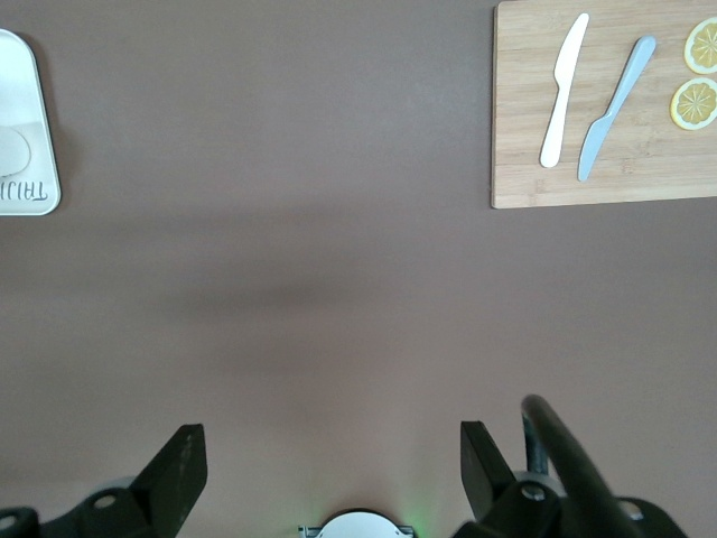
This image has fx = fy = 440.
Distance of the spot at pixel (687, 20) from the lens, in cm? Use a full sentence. The range from the camera to the spot at pixel (687, 20) is 50.2 cm.
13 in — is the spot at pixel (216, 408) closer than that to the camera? no
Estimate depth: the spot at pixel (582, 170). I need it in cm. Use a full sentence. The depth of the spot at pixel (582, 170) is 54.4 cm.
